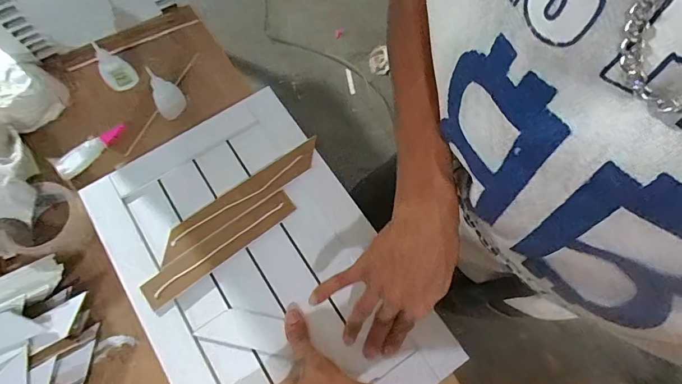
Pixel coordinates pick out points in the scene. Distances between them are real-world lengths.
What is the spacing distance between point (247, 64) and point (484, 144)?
1585mm

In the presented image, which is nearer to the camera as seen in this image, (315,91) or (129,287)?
(129,287)

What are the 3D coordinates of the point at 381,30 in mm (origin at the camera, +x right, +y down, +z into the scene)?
(185, -733, 1819)

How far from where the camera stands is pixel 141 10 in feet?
2.042

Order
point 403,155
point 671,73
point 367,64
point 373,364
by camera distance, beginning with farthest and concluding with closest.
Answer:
point 367,64 → point 373,364 → point 403,155 → point 671,73

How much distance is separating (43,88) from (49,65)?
0.061 meters

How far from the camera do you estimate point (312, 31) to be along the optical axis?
1812mm

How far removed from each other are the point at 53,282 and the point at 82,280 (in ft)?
0.129

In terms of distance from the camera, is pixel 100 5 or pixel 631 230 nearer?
pixel 631 230

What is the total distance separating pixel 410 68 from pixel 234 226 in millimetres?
270

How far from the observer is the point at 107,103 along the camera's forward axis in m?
0.604

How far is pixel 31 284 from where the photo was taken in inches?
17.92

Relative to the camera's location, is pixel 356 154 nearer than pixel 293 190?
No

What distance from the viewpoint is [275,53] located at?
174.1 cm

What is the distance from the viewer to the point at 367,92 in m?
1.696

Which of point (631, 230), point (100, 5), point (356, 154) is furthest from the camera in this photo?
point (356, 154)

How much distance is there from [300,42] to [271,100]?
1.345m

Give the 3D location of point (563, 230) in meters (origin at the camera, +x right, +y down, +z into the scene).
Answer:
(0.128, 0.022, 0.230)

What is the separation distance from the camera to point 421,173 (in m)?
0.354

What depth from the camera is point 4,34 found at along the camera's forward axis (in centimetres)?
54.4

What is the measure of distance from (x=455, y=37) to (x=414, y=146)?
123mm

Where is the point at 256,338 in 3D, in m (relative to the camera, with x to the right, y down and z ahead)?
(-0.093, 0.160, 0.437)

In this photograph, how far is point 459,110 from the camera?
25.8 cm
